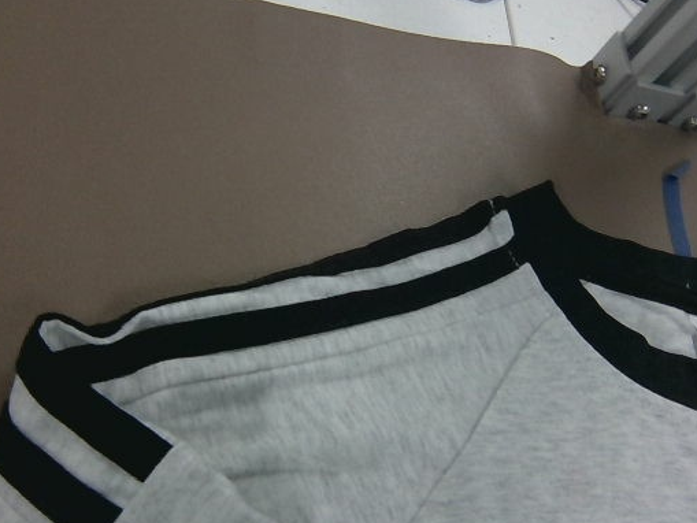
What's the range from the camera to pixel [479, 200] in cm? Leave out the unit.
=> 26.8
Say which is nearer to the lens: pixel [67, 330] or pixel [78, 107].
=> pixel [67, 330]
What's the spatial distance between pixel [523, 241] and pixel [479, 200] in cm? Leave out the unit.
=> 2.5
57 centimetres: is pixel [375, 323] farther than that from the camera?
=> no
Tell me the distance from the camera to pixel [523, 241]. Use cm. Leave out the unit.
=> 25.9
Measure the straight-line distance from pixel [311, 200] to pixel [67, 330]. Use cm. Leave out the unit.
=> 9.8
